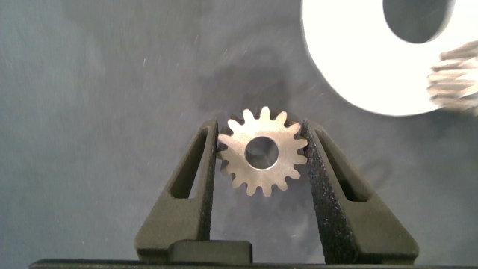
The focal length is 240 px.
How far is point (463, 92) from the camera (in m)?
0.143
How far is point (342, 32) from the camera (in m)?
0.148
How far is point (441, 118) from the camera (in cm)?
17.1
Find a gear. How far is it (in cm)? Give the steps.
Position in the image: (259, 169)
Opposite edges: (262, 108), (262, 190)
Apparent size = 190 - 108 = 82 px
Actual size ~ 3.7 cm
Distance from the camera = focal length * actual size / apparent size = 240 * 3.7 / 82 = 10.8 cm
